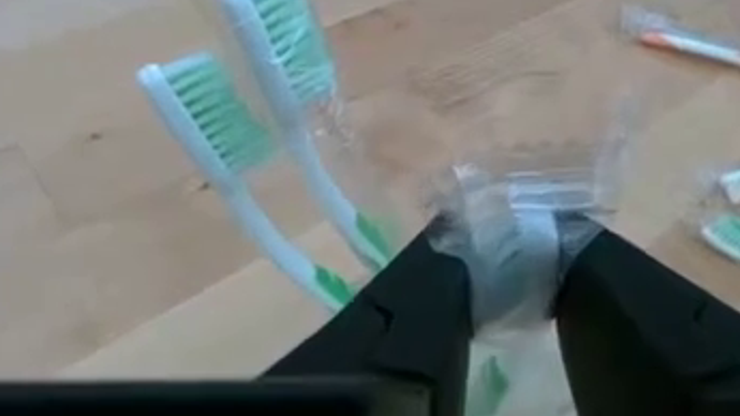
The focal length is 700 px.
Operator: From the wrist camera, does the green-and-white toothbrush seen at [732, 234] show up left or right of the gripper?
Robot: For the green-and-white toothbrush seen at [732, 234], it's right.
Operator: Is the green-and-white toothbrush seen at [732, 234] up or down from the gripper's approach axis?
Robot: Move the gripper down.
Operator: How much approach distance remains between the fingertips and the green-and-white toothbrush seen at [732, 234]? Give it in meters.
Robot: Around 0.214 m forward.
